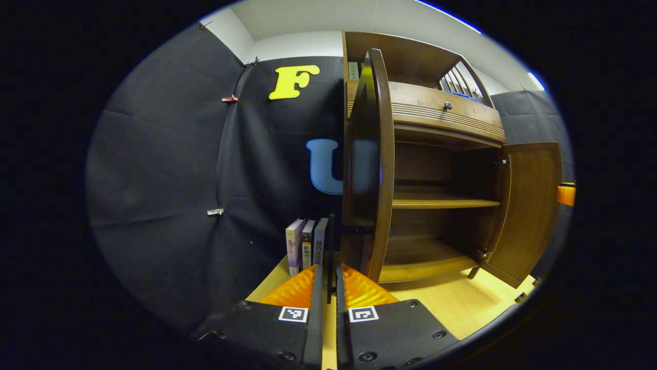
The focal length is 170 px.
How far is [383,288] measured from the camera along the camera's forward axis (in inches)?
19.03

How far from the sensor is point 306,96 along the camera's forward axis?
79.4 cm

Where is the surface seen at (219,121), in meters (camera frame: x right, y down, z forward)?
(-0.605, -0.423, 0.701)

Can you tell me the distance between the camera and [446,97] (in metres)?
0.323

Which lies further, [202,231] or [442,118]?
[202,231]

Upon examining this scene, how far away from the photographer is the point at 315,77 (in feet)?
2.575

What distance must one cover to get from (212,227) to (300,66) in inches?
48.73

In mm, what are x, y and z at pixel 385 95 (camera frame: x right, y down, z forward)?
(43, -78, 99)

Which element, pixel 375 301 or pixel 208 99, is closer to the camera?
pixel 375 301

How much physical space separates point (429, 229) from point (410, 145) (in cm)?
51.5

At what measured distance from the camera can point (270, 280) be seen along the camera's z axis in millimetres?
530

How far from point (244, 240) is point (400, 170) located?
99.9 cm

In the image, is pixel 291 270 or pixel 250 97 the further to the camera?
pixel 250 97

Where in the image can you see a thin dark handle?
[331, 246]

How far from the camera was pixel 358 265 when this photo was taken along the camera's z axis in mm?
158

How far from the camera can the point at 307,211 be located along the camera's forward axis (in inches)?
34.76

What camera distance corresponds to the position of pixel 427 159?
69.1 centimetres

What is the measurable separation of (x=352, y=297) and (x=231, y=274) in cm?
113.8
